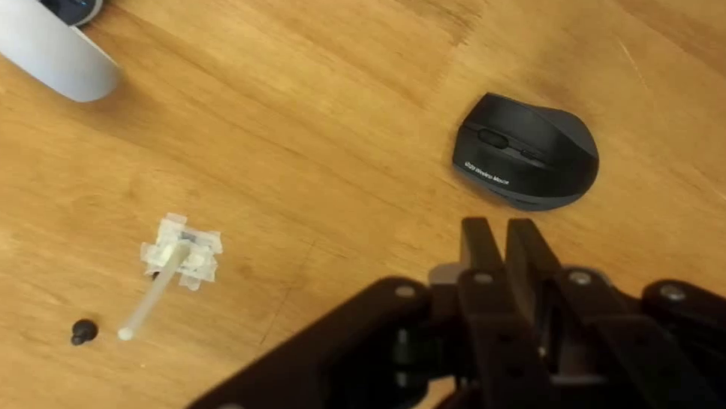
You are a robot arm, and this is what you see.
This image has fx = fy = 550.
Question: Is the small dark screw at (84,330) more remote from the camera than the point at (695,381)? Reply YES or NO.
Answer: YES

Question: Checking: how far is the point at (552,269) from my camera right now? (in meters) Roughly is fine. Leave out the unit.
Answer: 0.13

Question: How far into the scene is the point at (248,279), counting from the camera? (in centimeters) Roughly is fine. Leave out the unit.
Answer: 38

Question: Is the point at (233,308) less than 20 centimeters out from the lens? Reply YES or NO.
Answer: NO

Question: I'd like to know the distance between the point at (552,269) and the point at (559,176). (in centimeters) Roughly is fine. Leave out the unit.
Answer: 23

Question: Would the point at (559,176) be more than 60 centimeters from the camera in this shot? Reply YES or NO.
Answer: NO

